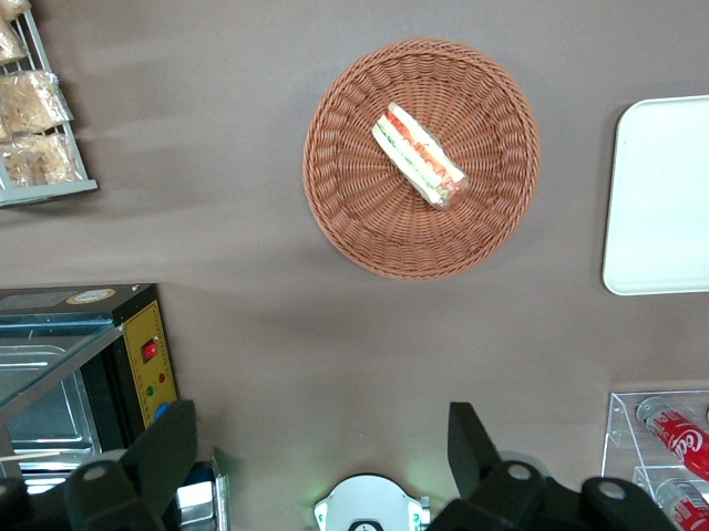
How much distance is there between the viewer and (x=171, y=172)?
605mm

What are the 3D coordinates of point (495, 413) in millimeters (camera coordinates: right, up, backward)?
(223, -230, -692)

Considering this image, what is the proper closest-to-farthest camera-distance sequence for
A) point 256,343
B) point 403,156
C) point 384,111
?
point 403,156
point 384,111
point 256,343

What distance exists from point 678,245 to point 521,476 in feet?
2.14

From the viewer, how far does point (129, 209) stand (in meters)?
0.62

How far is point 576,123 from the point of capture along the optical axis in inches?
22.15

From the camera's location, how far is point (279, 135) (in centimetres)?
58.5

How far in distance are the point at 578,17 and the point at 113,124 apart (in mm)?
623

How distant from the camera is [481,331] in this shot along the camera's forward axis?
65.2 cm

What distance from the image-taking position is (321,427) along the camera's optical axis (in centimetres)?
71.4

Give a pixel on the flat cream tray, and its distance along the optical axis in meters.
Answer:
(665, 200), 0.584 meters

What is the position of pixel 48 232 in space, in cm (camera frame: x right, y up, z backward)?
(-46.2, 5.7, -63.7)

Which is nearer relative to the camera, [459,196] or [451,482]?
[459,196]

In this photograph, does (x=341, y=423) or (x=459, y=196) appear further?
(x=341, y=423)

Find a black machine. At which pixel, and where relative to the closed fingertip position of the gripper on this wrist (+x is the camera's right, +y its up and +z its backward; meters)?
(76,366), offset (-0.294, -0.052, -0.302)

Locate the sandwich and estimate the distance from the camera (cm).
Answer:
(418, 155), 49.1 cm

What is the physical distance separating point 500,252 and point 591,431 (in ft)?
1.13

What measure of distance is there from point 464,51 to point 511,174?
160mm

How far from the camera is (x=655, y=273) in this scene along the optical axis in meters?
0.61

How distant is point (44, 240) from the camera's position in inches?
25.23

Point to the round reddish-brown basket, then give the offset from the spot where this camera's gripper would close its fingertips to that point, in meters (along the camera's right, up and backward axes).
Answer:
(345, 188), offset (-0.005, 0.166, -0.427)
